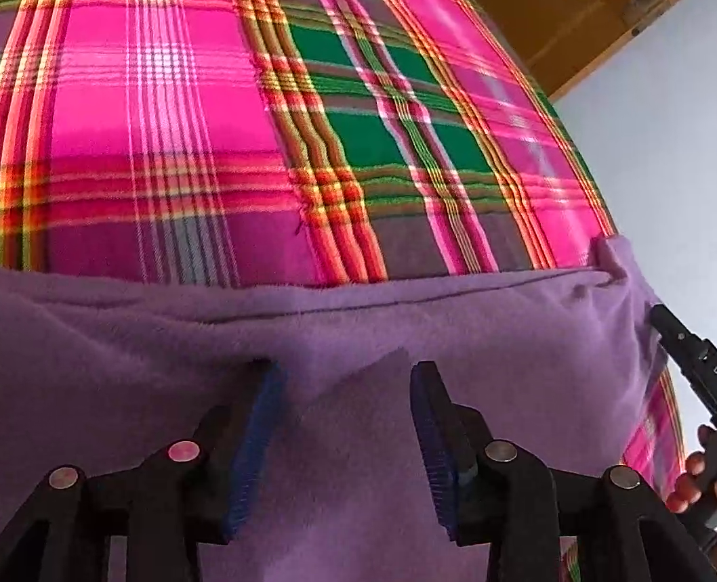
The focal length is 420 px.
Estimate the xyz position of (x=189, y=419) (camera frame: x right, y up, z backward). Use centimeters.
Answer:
(-4.8, -3.8, -10.9)

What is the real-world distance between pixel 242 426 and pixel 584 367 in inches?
7.82

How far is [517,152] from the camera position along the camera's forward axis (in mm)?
287

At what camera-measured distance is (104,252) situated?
119 mm

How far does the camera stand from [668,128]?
0.920 metres

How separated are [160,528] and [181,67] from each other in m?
0.182

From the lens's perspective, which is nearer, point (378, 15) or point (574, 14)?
point (378, 15)

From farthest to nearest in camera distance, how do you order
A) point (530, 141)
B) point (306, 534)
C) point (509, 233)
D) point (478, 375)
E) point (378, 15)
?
1. point (530, 141)
2. point (378, 15)
3. point (509, 233)
4. point (478, 375)
5. point (306, 534)

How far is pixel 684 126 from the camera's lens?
87.4cm

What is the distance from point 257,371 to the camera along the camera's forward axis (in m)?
0.115

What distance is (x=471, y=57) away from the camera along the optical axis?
0.323m

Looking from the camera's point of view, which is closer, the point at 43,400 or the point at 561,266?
the point at 43,400

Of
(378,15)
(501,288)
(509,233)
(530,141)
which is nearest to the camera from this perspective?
(501,288)

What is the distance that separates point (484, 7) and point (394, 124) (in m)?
1.399

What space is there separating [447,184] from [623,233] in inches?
46.37

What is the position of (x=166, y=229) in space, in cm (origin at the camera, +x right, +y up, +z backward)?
(-6.7, 2.1, -13.3)

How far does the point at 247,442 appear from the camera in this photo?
8.6cm

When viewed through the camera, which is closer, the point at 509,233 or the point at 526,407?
the point at 526,407

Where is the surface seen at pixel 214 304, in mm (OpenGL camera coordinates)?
(-44, -4, -124)

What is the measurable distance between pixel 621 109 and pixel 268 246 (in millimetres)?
1372

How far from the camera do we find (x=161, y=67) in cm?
15.4

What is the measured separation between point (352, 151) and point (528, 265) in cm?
12.5

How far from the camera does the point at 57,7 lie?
13.2 centimetres
